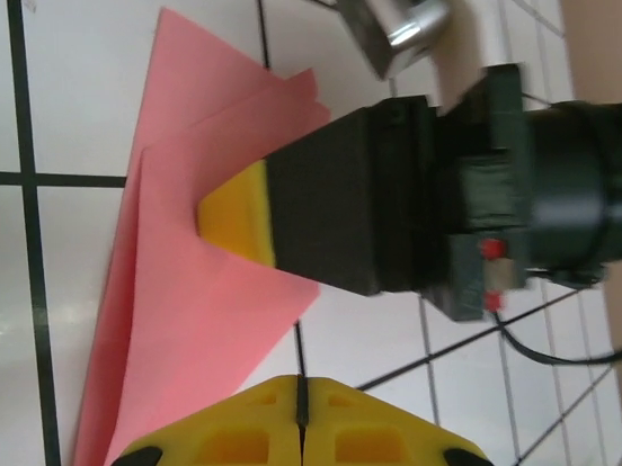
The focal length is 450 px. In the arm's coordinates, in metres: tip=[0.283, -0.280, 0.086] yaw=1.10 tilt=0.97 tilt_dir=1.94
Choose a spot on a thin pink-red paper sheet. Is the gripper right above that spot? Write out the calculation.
Thin pink-red paper sheet: pixel (192, 315)
Going straight down, the gripper lands at: (142, 371)
Gap right in the image ~ 0.018 m
Gap up in the image ~ 0.018 m
Image right, in the arm's axes = (cos(yaw), sin(yaw)) = (cos(1.10), sin(1.10)) = (0.454, 0.891)
Image up, in the arm's axes = (-sin(yaw), cos(yaw)) = (-0.891, 0.454)
Move = gap right * image right + gap up * image up = 0.018 * (0.454, 0.891) + 0.018 * (-0.891, 0.454) = (-0.008, 0.024) m
New position = tip + move = (0.283, -0.280) + (-0.008, 0.024) = (0.275, -0.256) m
Length of the move = sqrt((-0.008)**2 + 0.024**2) = 0.025 m
Lined up (within 0.02 m)? 0.025 >= 0.02, so no
